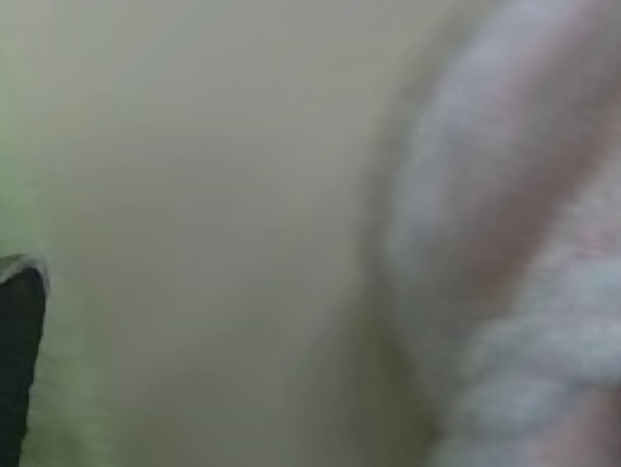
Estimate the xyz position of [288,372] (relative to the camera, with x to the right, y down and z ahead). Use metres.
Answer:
(-0.003, 0.017, 0.117)

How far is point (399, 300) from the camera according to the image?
0.119 meters

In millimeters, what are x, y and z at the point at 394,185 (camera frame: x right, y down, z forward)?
(11, -6, 128)

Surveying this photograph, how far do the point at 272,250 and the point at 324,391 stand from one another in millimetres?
22

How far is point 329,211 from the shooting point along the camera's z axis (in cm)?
12.8

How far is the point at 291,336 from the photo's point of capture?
120 millimetres

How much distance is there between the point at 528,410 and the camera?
83mm

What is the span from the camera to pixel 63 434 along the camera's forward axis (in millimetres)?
108

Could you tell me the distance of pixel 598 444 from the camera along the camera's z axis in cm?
8.7

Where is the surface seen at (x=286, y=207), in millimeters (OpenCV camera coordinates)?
(-3, -4, 130)

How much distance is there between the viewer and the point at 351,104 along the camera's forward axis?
136 mm

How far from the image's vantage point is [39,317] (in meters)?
0.096

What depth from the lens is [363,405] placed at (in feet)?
0.370
